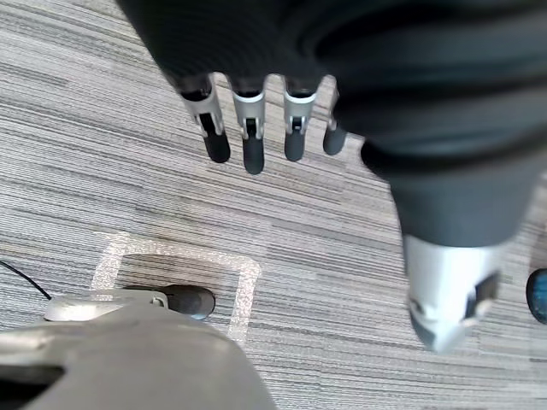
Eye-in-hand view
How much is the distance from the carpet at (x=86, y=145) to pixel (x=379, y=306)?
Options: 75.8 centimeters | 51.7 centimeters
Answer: 75.8 centimeters
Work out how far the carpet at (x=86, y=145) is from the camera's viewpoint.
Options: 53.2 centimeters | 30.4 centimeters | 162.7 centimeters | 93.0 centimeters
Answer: 53.2 centimeters
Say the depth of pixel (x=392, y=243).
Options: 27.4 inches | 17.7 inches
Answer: 27.4 inches
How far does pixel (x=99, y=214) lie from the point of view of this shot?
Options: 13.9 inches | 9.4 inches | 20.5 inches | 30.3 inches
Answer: 20.5 inches
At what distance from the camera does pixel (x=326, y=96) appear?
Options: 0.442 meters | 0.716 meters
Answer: 0.716 meters
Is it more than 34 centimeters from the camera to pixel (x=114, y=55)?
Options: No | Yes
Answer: Yes
